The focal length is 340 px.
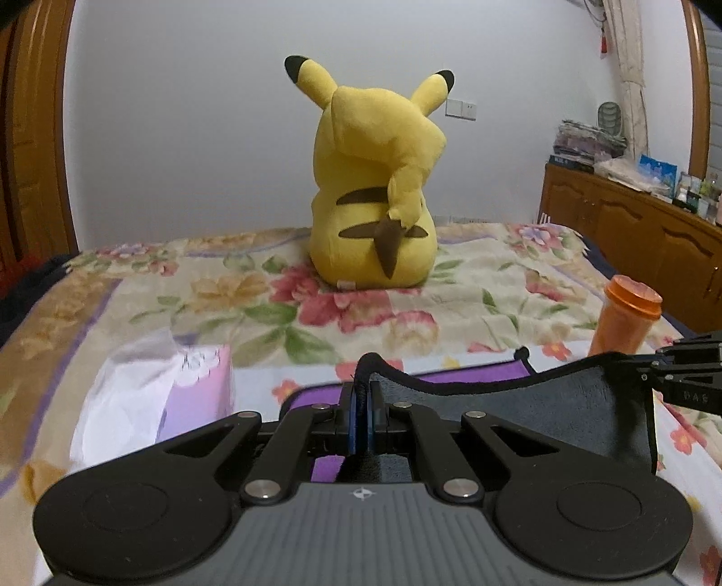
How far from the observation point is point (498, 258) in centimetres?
73.6

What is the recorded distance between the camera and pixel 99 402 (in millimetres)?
184

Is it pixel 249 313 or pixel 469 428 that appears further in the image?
pixel 249 313

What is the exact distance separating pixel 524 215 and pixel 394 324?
63.56 inches

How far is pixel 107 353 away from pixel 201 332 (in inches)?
5.78

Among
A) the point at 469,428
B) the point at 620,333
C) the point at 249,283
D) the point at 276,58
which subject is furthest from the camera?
the point at 276,58

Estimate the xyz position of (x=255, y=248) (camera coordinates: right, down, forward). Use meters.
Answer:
(-0.243, -0.141, 0.707)

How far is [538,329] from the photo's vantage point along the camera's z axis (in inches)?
19.22

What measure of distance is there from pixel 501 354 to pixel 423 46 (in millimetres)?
1496

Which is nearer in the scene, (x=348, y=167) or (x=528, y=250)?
(x=348, y=167)

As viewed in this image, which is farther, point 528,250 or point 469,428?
point 528,250

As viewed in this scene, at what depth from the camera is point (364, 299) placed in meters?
0.533

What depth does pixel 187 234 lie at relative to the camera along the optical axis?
1.396 meters

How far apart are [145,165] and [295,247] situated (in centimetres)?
110.8

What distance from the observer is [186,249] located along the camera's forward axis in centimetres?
68.5

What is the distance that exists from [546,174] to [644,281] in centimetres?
85.3

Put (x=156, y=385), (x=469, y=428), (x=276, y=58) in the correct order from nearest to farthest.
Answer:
1. (x=469, y=428)
2. (x=156, y=385)
3. (x=276, y=58)

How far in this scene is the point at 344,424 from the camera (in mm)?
98

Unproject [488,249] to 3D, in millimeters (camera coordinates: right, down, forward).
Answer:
(304, -155, 776)

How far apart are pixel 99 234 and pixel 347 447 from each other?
181.7 cm

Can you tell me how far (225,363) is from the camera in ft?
0.908

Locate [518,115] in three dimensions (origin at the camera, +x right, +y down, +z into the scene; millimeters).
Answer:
(804, -1036, 1407)

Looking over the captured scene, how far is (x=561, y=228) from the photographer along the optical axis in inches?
35.91
